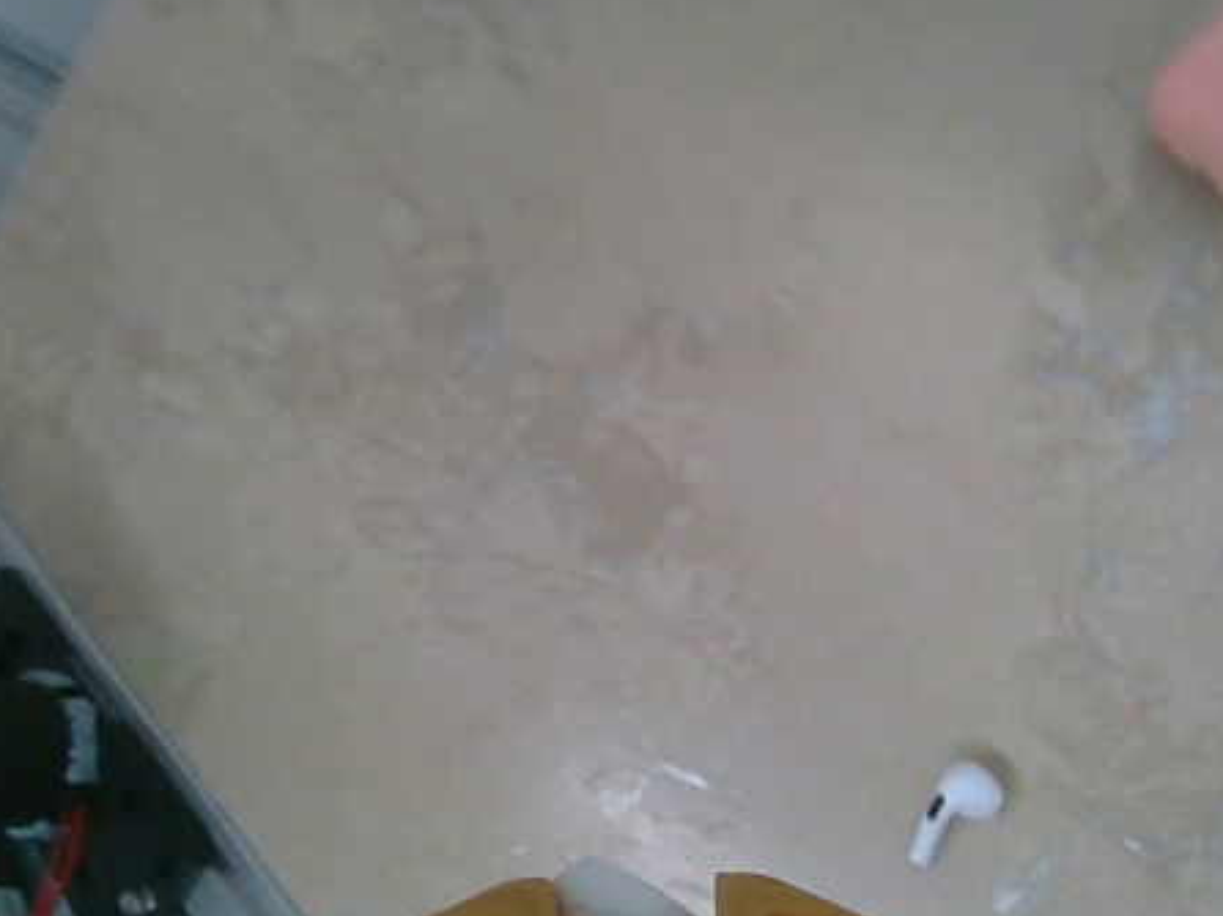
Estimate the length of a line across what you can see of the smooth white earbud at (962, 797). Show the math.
Real span ≈ 2.6 cm
Edges: (916, 831), (994, 775)
Span in pixels = √((994 − 916)² + (831 − 775)²) = 96 px
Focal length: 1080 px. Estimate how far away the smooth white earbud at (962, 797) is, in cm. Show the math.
Depth = focal length × real span / span in pixels = 1080 × 2.6 / 96 = 29.2 cm
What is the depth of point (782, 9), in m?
0.353
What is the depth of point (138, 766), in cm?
44.5
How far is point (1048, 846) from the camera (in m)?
0.281
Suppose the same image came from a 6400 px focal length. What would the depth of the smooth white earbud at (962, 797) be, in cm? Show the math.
Depth = focal length × real span / span in pixels = 6400 × 2.6 / 96 = 173.3 cm
